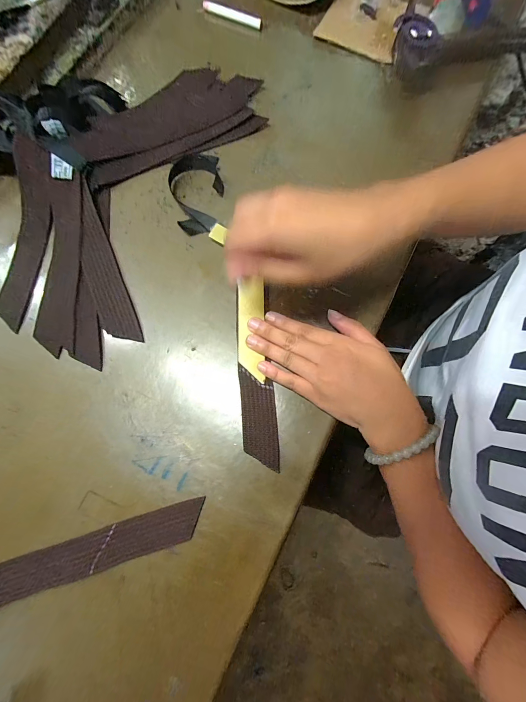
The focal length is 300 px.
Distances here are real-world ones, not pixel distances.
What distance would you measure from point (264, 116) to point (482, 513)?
1.484ft

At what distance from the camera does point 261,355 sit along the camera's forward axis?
29.1cm

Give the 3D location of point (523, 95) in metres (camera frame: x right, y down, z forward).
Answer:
(0.386, -0.375, 0.454)

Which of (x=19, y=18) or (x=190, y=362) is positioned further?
(x=19, y=18)

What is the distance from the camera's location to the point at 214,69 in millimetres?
386

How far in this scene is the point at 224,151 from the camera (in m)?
0.363

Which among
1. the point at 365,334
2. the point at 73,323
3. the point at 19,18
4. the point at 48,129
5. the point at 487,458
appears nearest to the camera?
the point at 487,458

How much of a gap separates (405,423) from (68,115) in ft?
1.559

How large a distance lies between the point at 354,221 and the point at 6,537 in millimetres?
381

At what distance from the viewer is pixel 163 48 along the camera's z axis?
42.6 centimetres

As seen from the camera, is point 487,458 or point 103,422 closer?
point 487,458

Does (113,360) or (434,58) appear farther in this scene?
(434,58)

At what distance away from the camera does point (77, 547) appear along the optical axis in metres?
0.255

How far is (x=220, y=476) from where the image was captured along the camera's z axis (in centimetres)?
26.8

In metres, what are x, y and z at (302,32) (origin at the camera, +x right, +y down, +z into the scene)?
(0.053, -0.413, 0.411)

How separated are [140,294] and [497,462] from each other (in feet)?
1.076

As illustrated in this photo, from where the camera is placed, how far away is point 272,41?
0.412 meters

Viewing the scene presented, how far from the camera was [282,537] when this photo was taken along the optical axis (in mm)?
252

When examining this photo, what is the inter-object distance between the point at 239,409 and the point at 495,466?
7.76 inches

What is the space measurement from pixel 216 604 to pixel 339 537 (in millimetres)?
278

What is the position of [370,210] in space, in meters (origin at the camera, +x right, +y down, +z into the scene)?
(0.072, -0.092, 0.202)

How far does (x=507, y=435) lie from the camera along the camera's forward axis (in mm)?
169

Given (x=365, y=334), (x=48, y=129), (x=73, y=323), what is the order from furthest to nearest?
(x=48, y=129)
(x=73, y=323)
(x=365, y=334)
